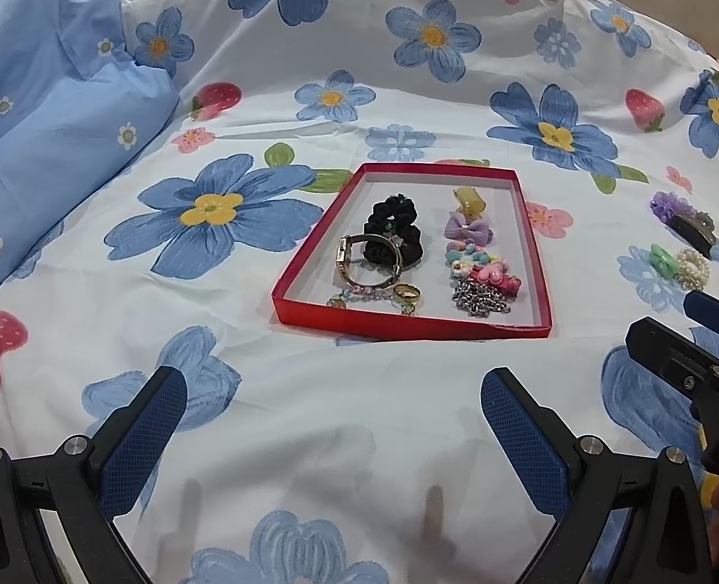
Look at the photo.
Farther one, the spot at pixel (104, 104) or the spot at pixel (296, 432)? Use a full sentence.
Checking the spot at pixel (104, 104) against the spot at pixel (296, 432), the farther from the camera turns out to be the spot at pixel (104, 104).
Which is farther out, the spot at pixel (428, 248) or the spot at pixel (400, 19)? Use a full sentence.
Checking the spot at pixel (428, 248) against the spot at pixel (400, 19), the farther from the camera turns out to be the spot at pixel (400, 19).
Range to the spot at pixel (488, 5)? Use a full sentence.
From where the picture was taken, the spot at pixel (488, 5) is about 0.467 meters away.
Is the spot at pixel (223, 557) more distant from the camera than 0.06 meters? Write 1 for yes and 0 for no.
1
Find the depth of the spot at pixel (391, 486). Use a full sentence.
In camera coordinates, the spot at pixel (391, 486) has a depth of 0.146 meters.
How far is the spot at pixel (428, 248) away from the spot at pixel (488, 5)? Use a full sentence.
The actual distance between the spot at pixel (428, 248) and the spot at pixel (488, 5) is close to 0.536 meters.
